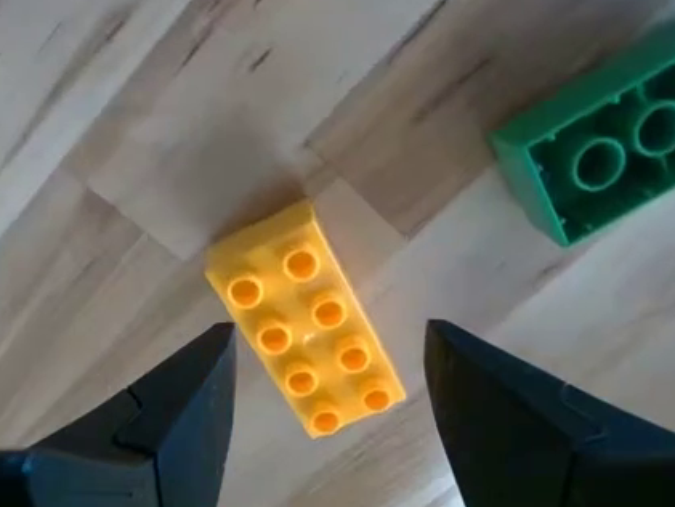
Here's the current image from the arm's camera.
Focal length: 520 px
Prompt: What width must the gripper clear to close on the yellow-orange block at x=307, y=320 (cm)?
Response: 3.1 cm

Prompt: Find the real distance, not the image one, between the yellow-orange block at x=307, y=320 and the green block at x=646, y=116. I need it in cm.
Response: 10.0 cm

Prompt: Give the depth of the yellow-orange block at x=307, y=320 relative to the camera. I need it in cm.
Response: 14.3 cm

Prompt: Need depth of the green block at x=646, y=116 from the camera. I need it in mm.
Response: 128 mm

